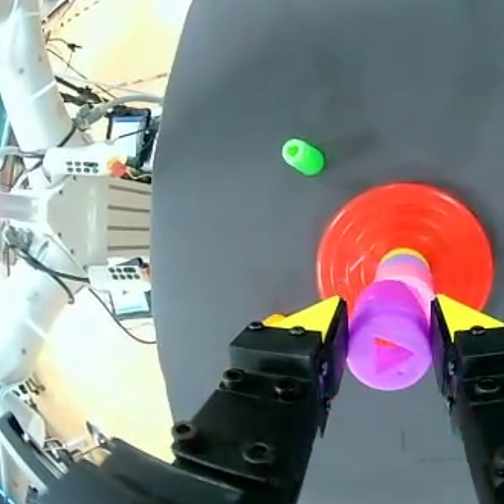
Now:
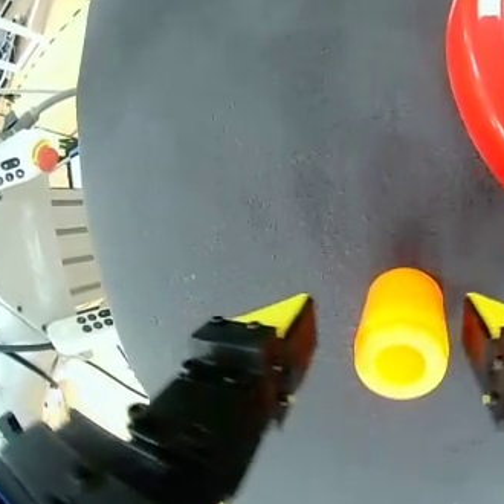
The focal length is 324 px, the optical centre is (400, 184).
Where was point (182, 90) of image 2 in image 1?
[220, 210]
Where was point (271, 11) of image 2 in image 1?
[264, 193]
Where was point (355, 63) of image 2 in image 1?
[290, 237]
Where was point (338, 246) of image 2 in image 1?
[267, 302]
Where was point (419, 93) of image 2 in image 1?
[309, 260]
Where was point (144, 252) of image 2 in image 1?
[187, 269]
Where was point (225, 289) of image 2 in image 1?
[221, 299]
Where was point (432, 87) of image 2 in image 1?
[314, 260]
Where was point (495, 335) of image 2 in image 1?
on the gripper
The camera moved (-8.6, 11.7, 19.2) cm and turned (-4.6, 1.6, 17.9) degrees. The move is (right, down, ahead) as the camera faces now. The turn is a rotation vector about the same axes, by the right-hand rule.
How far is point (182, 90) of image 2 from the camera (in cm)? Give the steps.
In image 1: (220, 210)
Lens distortion: too large to triangulate
Estimated depth ~ 13.9 cm
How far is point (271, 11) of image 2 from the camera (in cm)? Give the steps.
In image 1: (264, 193)
Lens distortion: too large to triangulate
Estimated depth ~ 13.6 cm
